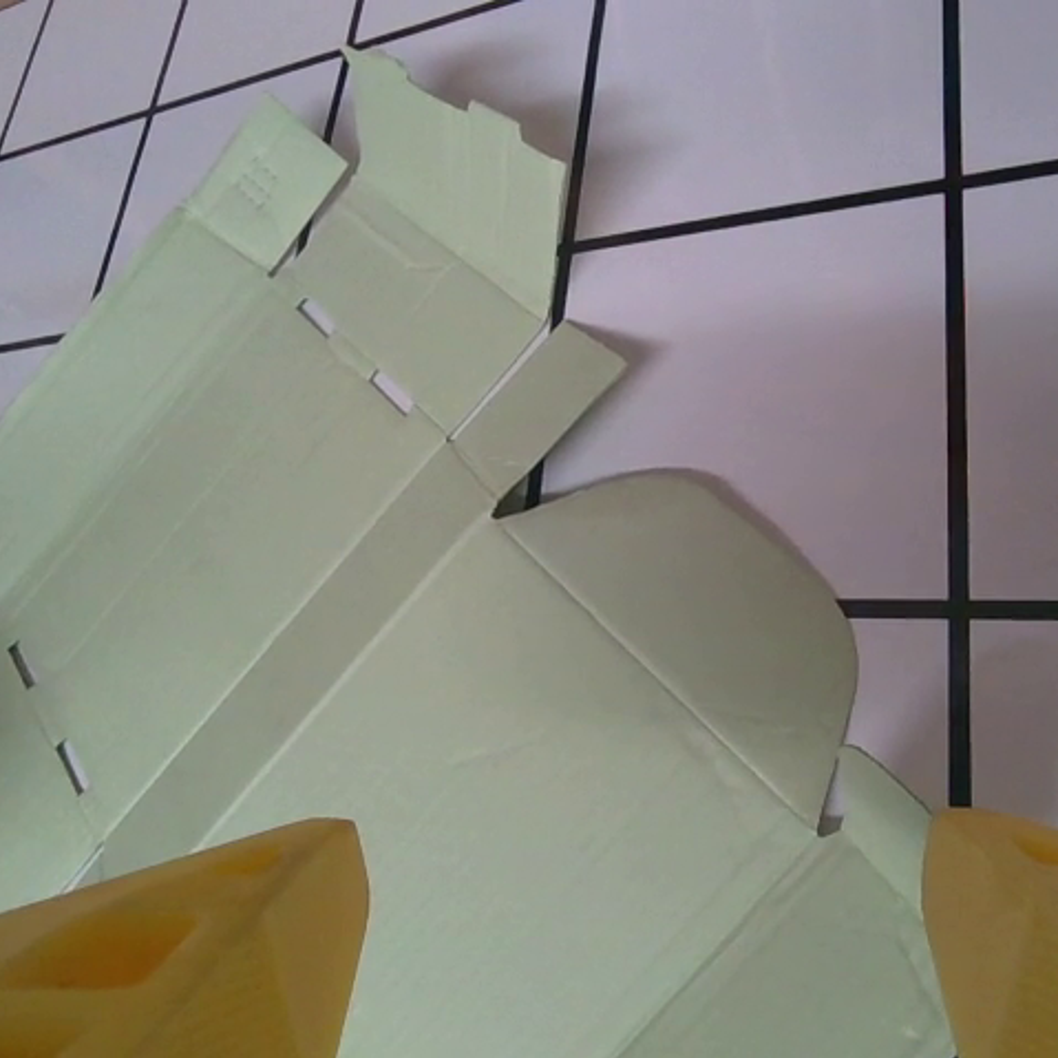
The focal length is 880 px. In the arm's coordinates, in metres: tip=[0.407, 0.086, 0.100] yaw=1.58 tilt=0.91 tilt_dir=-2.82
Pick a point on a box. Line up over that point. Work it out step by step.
Box: at (469, 707)
Going straight down, the gripper lands at: (810, 874)
Offset right in the image: about -0.077 m
Offset up in the image: about 0.040 m
Image right, in the arm's axes = (cos(yaw), sin(yaw)) = (cos(1.58), sin(1.58)) = (-0.009, 1.000)
Image up, in the arm's axes = (-sin(yaw), cos(yaw)) = (-1.000, -0.009)
Move = offset right * image right + offset up * image up = -0.077 * (-0.009, 1.000) + 0.040 * (-1.000, -0.009) = (-0.039, -0.077) m
New position = tip + move = (0.407, 0.086) + (-0.039, -0.077) = (0.368, 0.009) m
Distance to move = sqrt((-0.039)^2 + (-0.077)^2) = 0.086 m
Lined up before the move (within 0.02 m)? 0.086 >= 0.02, so no
